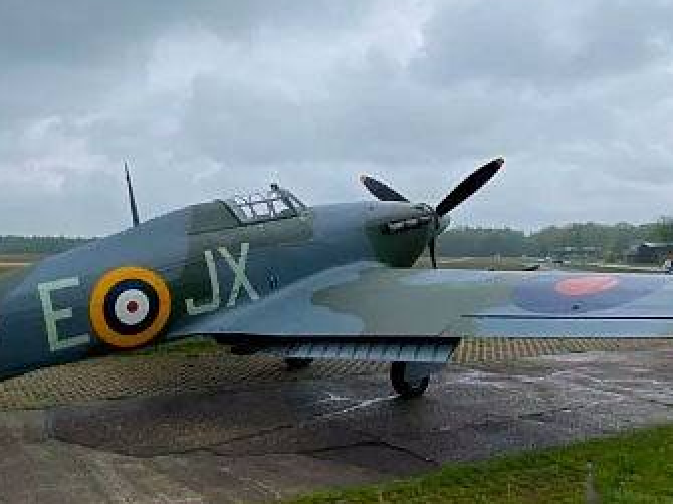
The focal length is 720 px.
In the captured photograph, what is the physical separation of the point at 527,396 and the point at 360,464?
379 centimetres

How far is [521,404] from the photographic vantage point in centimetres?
963

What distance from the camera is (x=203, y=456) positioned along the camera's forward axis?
7304 mm

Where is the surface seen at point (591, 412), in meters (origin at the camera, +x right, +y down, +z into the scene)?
(3.06, 1.98, 9.18)

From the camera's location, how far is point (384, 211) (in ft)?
36.2

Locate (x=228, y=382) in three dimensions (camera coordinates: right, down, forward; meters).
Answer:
(-1.71, 2.03, 10.98)

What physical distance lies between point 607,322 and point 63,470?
5.38 m

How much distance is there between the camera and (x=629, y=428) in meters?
8.42

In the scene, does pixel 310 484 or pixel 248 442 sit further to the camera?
pixel 248 442

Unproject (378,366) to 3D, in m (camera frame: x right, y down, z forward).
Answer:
(0.65, 1.94, 12.23)

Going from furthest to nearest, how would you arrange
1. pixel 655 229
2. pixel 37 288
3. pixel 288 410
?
pixel 655 229 > pixel 288 410 > pixel 37 288

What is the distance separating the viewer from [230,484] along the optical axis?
254 inches

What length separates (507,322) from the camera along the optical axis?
7.36 meters

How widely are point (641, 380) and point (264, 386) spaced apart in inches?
221

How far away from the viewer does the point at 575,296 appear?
25.1ft

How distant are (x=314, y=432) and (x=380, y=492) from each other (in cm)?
219

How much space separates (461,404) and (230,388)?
3321mm

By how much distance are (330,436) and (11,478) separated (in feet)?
11.0

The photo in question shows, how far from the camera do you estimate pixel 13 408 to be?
937 cm

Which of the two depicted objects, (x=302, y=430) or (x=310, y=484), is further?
(x=302, y=430)

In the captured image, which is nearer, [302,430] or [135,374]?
[302,430]

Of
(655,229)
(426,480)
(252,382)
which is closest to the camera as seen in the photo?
(426,480)

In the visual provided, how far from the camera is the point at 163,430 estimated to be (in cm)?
830
